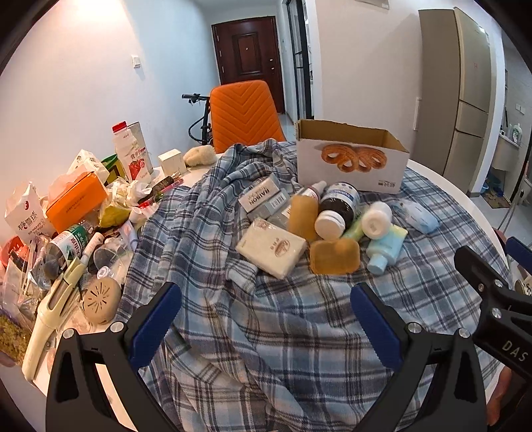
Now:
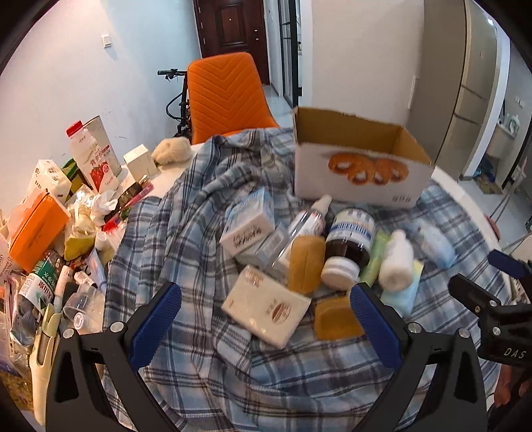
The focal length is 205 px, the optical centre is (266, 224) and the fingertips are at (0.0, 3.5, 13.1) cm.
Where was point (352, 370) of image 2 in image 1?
[344, 298]
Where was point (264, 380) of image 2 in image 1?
[265, 303]
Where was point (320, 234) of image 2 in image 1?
[314, 198]
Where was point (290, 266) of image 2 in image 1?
[290, 216]
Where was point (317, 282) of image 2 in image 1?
[312, 231]
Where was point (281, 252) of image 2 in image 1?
[284, 209]
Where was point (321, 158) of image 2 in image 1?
[315, 149]
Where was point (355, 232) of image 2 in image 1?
[341, 194]
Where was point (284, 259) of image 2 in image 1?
[286, 213]
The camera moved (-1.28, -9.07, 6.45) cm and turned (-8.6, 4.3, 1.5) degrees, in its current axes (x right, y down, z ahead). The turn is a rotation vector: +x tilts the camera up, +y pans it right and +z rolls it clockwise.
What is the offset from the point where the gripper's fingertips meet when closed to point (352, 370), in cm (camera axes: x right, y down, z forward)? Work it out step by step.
Match in image 1: (344, 298)
Lens distortion: too large to triangulate
Estimated depth ≈ 14.4 cm
Right of the camera ≈ 8.2 cm
Down from the camera ≈ 13.8 cm
Offset = (right, down, depth) - fingertips = (8.2, 13.8, 14.4) - (0.0, 3.5, 13.1) = (8.2, 10.3, 1.3) cm
Between the fingers? no
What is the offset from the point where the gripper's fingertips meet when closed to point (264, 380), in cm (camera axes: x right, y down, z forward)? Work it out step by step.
Match in image 1: (265, 303)
Lens distortion: too large to triangulate
Estimated depth ≈ 15.5 cm
Right of the camera ≈ -0.1 cm
Down from the camera ≈ 15.0 cm
Offset = (right, down, depth) - fingertips = (-0.1, 15.0, 15.5) - (0.0, 3.5, 13.1) = (-0.1, 11.5, 2.4) cm
Between the fingers? no
